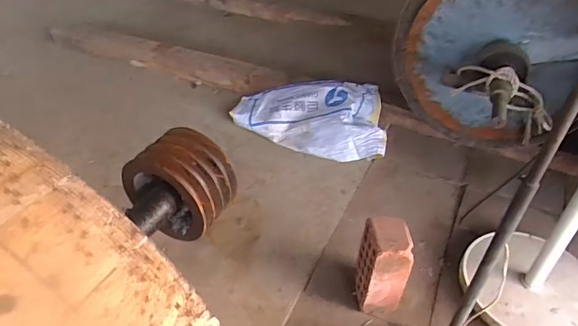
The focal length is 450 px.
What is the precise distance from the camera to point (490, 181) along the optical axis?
4.343 feet

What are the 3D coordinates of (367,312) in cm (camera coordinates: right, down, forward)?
(18.4, 35.0, 105.1)

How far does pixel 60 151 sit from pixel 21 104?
32.2 cm

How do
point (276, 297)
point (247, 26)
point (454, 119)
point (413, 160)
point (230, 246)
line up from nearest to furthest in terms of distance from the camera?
1. point (276, 297)
2. point (230, 246)
3. point (454, 119)
4. point (413, 160)
5. point (247, 26)

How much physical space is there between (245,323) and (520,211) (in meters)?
0.624

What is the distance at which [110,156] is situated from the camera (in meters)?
1.417

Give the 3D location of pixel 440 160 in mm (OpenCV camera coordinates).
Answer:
(502, -7, 1477)

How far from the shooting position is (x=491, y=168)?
140.4 cm

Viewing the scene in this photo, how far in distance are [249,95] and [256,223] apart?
520mm

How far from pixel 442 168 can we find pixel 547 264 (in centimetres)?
48.6

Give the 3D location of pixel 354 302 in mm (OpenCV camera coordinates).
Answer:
(157, 335, 1072)

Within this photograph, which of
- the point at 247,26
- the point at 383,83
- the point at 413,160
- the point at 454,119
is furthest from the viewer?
the point at 247,26

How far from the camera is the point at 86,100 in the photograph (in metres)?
1.624

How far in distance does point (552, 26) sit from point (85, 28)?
172.5cm

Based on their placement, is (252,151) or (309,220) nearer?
(309,220)

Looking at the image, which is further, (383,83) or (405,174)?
(383,83)

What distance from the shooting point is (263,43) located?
1.958 m

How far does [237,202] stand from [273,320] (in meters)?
0.375

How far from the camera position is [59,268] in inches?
13.96

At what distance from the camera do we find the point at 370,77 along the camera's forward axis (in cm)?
172.6

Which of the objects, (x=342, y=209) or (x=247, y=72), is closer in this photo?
(x=342, y=209)

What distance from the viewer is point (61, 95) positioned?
1637mm

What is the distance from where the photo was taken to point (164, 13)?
7.201 ft
